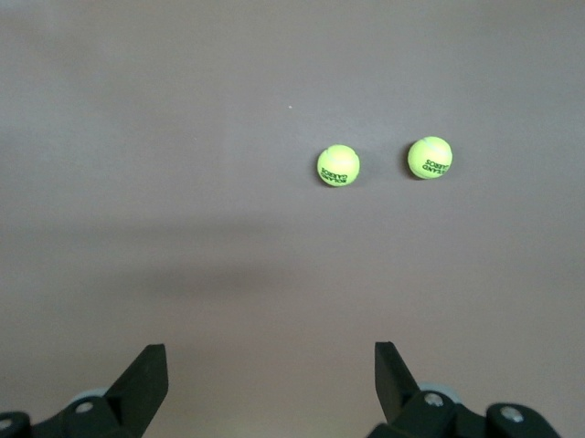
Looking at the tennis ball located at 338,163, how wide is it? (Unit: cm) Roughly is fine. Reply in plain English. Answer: In reality, the tennis ball located at 338,163 is 7 centimeters wide.
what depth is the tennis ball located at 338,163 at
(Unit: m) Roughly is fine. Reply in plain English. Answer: In camera coordinates, the tennis ball located at 338,163 has a depth of 0.55 meters.
